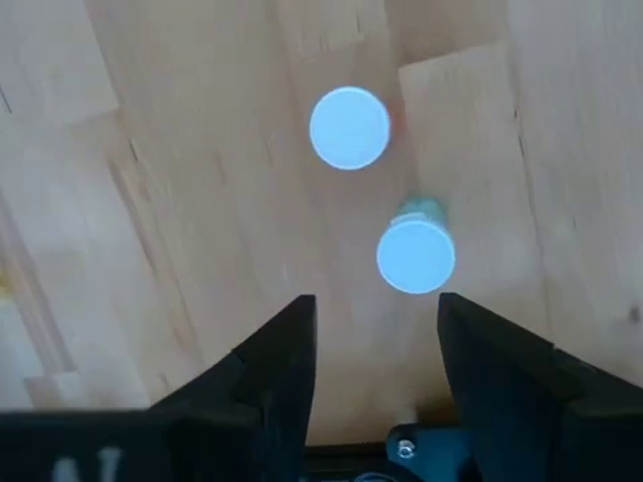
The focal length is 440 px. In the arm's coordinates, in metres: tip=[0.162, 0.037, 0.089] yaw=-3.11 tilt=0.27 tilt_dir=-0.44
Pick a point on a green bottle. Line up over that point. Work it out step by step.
Green bottle: pixel (414, 252)
Where the gripper would land: (402, 270)
Gap right in the picture ~ 0.004 m
Gap up in the picture ~ 0.007 m
Picture right, in the arm's axes = (cos(yaw), sin(yaw)) = (cos(-3.11), sin(-3.11)) = (-1.000, -0.032)
Picture up, in the arm's axes = (-sin(yaw), cos(yaw)) = (0.032, -1.000)
Move = gap right * picture right + gap up * picture up = 0.004 * (-1.000, -0.032) + 0.007 * (0.032, -1.000) = (-0.004, -0.007) m
Target = tip + move = (0.162, 0.037) + (-0.004, -0.007) = (0.158, 0.030) m
Length of the move = sqrt((-0.004)**2 + (-0.007)**2) = 0.008 m
Lined up before moving (within 0.02 m)? 0.008 < 0.02, so yes
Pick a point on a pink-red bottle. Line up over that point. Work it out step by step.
Pink-red bottle: pixel (350, 130)
Where the gripper would land: (402, 270)
Gap right in the picture ~ -0.018 m
Gap up in the picture ~ 0.046 m
Picture right, in the arm's axes = (cos(yaw), sin(yaw)) = (cos(-3.11), sin(-3.11)) = (-1.000, -0.032)
Picture up, in the arm's axes = (-sin(yaw), cos(yaw)) = (0.032, -1.000)
Move = gap right * picture right + gap up * picture up = -0.018 * (-1.000, -0.032) + 0.046 * (0.032, -1.000) = (0.019, -0.045) m
Target = tip + move = (0.162, 0.037) + (0.019, -0.045) = (0.181, -0.008) m
Length of the move = sqrt(0.019**2 + (-0.045)**2) = 0.049 m
Lined up before moving (within 0.02 m)? 0.049 >= 0.02, so no
